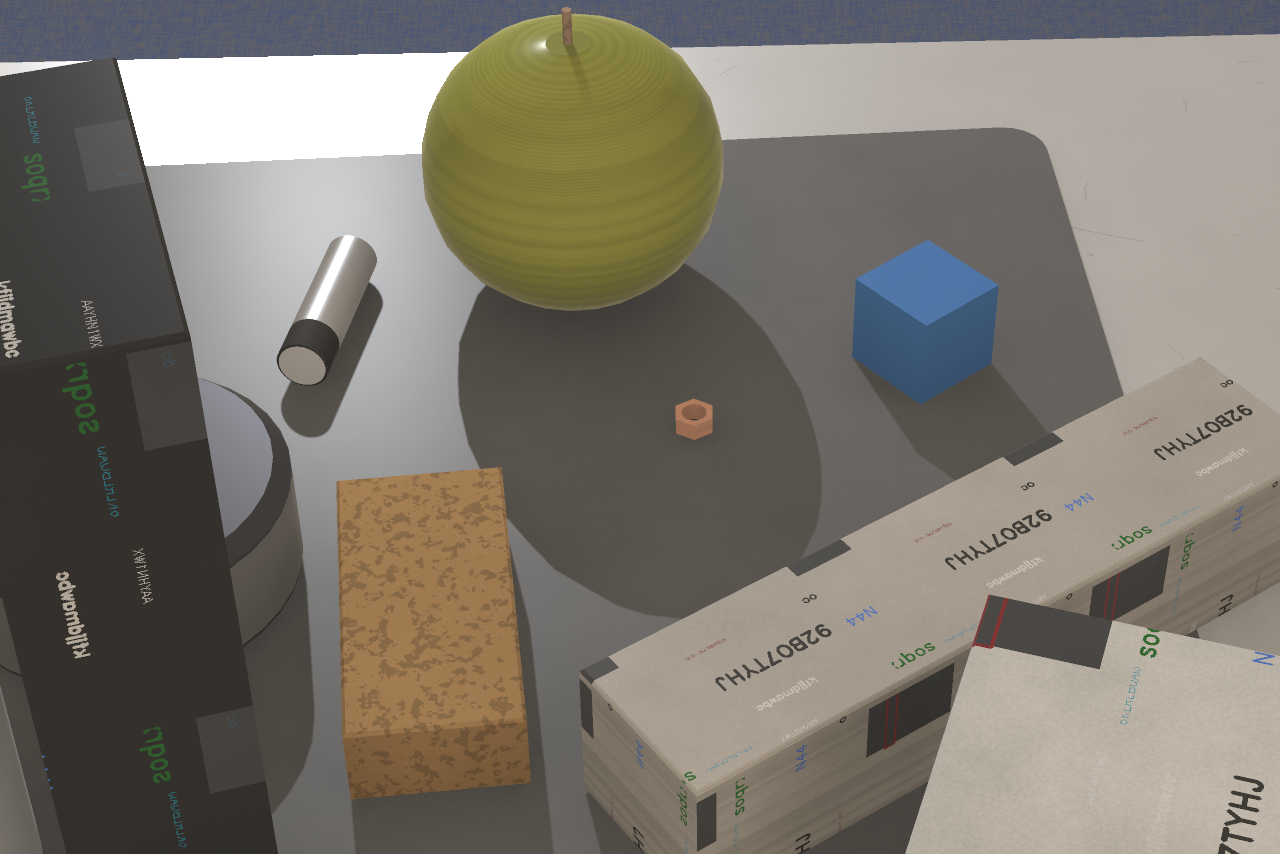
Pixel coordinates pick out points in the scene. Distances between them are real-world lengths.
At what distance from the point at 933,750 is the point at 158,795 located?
0.18 m

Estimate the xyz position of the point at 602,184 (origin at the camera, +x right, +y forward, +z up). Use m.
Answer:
(-0.010, 0.655, 0.063)

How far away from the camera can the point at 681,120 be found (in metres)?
0.67

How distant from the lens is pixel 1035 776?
489mm

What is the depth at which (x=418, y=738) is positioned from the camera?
0.56 meters

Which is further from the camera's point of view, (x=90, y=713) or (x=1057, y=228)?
(x=1057, y=228)

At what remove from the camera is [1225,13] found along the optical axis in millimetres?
2033

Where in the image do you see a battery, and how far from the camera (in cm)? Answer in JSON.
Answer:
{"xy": [327, 311], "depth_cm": 68.5}

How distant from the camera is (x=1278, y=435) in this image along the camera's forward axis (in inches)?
23.65

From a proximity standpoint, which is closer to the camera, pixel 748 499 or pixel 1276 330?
pixel 748 499

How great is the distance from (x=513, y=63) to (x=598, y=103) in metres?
0.03

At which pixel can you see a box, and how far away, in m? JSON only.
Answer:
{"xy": [429, 635], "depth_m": 0.579}

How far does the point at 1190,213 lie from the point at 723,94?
14.9 cm

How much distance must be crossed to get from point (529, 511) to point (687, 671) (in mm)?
109

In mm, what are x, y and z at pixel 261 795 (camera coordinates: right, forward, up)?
(-73, 491, -71)

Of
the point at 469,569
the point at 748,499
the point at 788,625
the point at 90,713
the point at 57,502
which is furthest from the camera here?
the point at 748,499

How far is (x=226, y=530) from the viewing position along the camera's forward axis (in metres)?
0.59

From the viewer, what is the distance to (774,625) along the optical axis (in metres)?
0.56

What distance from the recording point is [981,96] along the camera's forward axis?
2.577ft
